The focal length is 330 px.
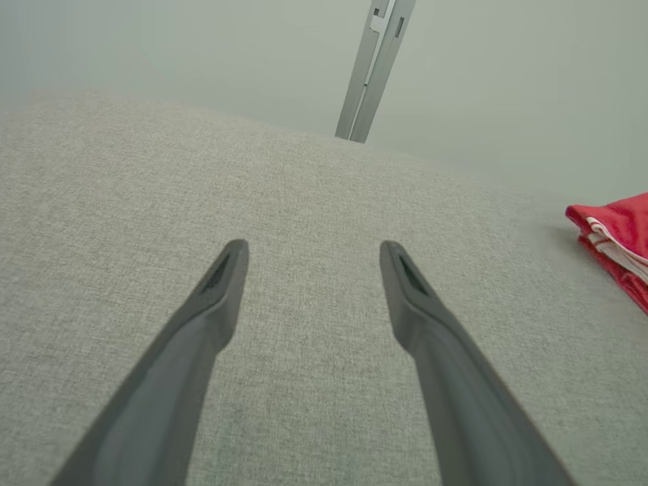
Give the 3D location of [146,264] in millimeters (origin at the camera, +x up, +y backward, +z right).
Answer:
(-13, -196, -109)

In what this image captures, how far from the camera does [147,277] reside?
0.190 meters

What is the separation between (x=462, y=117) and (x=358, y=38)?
0.962 feet

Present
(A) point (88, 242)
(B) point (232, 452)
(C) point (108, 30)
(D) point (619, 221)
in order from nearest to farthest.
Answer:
(B) point (232, 452) < (A) point (88, 242) < (D) point (619, 221) < (C) point (108, 30)

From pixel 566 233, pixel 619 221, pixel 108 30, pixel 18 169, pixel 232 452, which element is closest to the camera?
pixel 232 452

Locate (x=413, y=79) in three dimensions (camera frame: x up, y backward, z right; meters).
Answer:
(0.347, -0.689, 0.191)

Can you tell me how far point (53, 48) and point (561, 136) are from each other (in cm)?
115.0

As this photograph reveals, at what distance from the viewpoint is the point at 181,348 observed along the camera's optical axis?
6.9cm

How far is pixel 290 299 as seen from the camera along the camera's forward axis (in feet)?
0.669

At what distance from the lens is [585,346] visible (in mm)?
237

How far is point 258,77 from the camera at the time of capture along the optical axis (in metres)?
0.676

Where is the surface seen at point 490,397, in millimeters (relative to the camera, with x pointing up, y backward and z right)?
(-28, -61, 30)

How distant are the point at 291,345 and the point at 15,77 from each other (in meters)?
0.916

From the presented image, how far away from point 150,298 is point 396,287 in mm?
150

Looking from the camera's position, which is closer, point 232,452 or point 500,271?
point 232,452

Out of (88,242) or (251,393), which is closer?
(251,393)

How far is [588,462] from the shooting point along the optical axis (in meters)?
0.180

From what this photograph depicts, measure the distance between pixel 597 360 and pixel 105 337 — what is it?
30.9cm

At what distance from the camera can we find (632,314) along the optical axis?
0.280 metres

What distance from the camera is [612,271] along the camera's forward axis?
316 millimetres

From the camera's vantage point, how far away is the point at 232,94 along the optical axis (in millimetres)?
693

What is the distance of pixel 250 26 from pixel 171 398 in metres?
0.724

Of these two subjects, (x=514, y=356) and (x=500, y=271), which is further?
(x=500, y=271)
